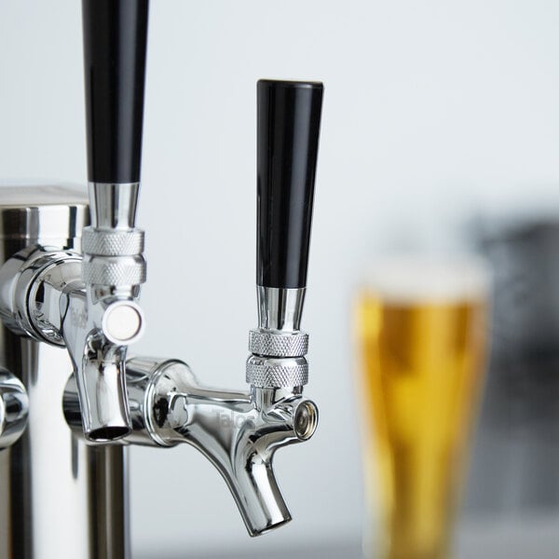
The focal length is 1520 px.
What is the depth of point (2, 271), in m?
0.71
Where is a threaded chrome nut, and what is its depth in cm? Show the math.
Position in the image: (114, 270)
Endpoints: (82, 271), (144, 271)
Apparent span = 144 - 82 = 62 px
True span ~ 2.6 cm
Distance from the camera = focal length * true span / apparent span = 1520 * 2.6 / 62 = 63.7 cm
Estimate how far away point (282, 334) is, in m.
0.67
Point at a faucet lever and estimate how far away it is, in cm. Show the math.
Position in the image: (282, 230)
Endpoints: (277, 387), (291, 82)
Apparent span = sqrt((291 - 277)**2 + (387 - 82)**2) = 305 px
True span ~ 13.3 cm
Distance from the camera = focal length * true span / apparent span = 1520 * 13.3 / 305 = 66.3 cm
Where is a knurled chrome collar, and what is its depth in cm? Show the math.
Position in the image: (113, 256)
Endpoints: (82, 249), (144, 265)
Apparent span = sqrt((144 - 82)**2 + (265 - 249)**2) = 64 px
True span ~ 2.7 cm
Distance from the camera = focal length * true span / apparent span = 1520 * 2.7 / 64 = 64.1 cm
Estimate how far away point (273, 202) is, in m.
0.66
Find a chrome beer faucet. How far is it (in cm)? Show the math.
Position in the image: (268, 345)
Endpoints: (250, 531), (309, 84)
Apparent span = sqrt((309 - 250)**2 + (531 - 84)**2) = 451 px
True span ~ 19.9 cm
Distance from the camera = focal length * true span / apparent span = 1520 * 19.9 / 451 = 67.1 cm
